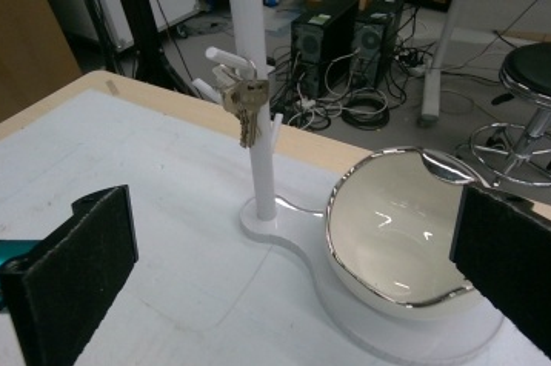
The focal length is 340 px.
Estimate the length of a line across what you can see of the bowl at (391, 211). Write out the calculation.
Actual span ≈ 13.1 cm
Edges: (403, 317), (405, 148)
Span in pixels = √((405 - 403)² + (317 - 148)²) = 169 px
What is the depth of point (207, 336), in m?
0.29
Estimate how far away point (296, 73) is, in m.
1.70
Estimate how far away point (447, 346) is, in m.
0.26
